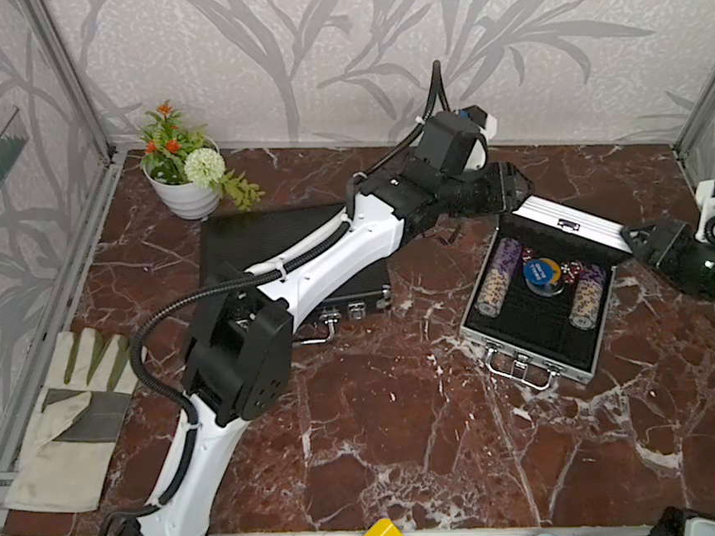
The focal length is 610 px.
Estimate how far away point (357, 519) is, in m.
0.800
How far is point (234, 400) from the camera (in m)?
0.552
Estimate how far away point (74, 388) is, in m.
0.899
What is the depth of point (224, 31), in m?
1.067
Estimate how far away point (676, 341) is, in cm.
96.5
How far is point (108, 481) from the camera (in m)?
0.828
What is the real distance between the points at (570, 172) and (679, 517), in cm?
66.0
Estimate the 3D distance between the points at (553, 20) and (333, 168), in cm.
48.6
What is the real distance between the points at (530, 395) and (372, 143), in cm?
58.5
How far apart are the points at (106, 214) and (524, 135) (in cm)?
83.8
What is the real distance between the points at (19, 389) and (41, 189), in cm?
33.4
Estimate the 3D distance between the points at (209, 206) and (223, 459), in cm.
55.5
